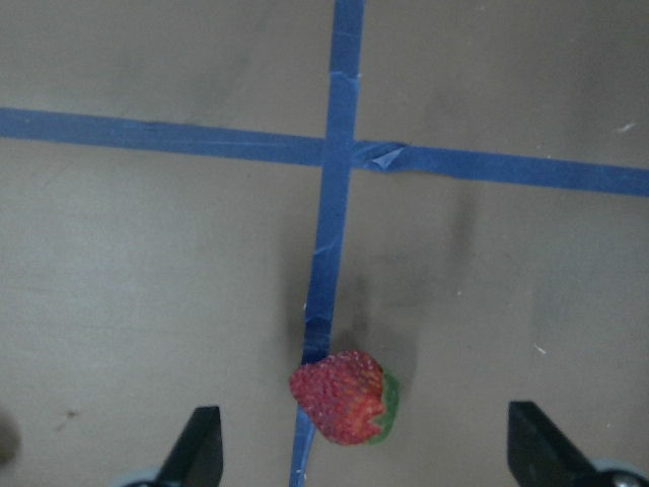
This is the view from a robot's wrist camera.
To grasp the red strawberry at (346, 393), what opening width is needed in m? Tell me briefly. Answer: 0.031 meters wide.
